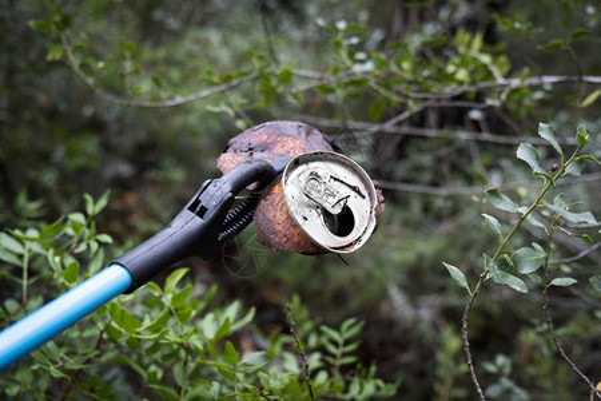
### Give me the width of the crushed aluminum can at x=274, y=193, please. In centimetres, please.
around 5.8 centimetres

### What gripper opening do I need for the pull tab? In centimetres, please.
around 1.4 centimetres

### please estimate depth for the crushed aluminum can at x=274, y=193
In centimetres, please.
around 34.1 centimetres

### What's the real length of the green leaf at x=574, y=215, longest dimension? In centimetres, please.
around 2.5 centimetres

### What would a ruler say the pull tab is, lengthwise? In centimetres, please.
around 2.4 centimetres

